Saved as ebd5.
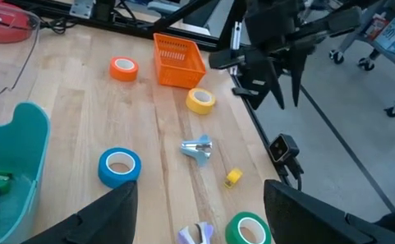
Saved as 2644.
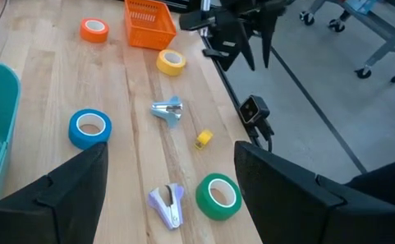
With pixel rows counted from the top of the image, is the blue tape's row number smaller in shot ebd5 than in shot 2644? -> No.
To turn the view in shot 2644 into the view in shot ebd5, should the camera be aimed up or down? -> Up.
